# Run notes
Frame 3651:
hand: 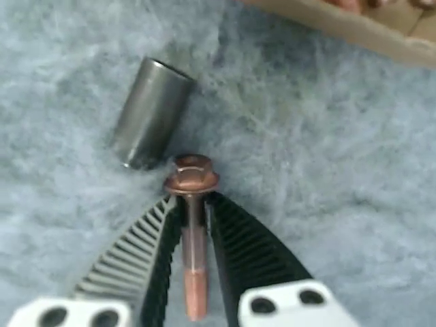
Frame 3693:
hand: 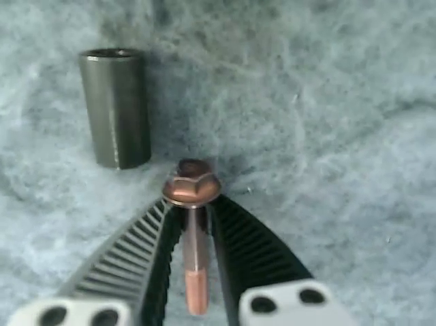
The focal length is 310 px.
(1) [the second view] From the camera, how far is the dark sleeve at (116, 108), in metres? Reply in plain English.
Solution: 0.085 m, roughly.
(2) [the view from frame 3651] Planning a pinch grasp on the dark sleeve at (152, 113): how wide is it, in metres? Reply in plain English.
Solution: That'd be about 0.018 m.
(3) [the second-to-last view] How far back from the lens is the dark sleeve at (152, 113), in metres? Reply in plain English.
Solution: I'd estimate 0.096 m.
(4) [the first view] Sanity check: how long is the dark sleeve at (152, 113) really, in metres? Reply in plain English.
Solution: It's 0.036 m long.
